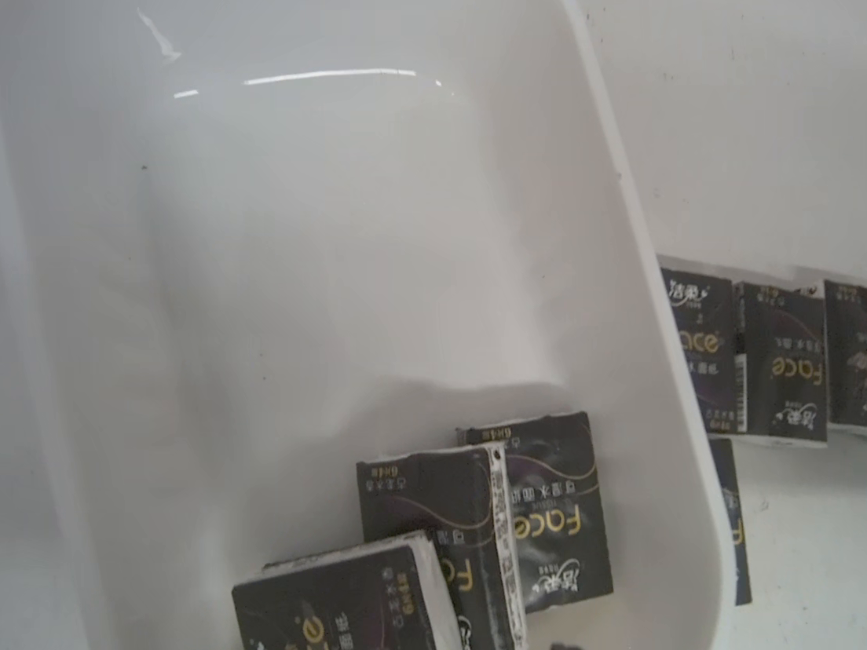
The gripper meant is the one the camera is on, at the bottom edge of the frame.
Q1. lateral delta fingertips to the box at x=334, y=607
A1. Left: 0.027 metres

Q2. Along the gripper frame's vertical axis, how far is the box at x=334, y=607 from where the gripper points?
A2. Down: 0.046 metres

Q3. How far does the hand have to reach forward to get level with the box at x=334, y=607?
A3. Approx. 0.044 metres

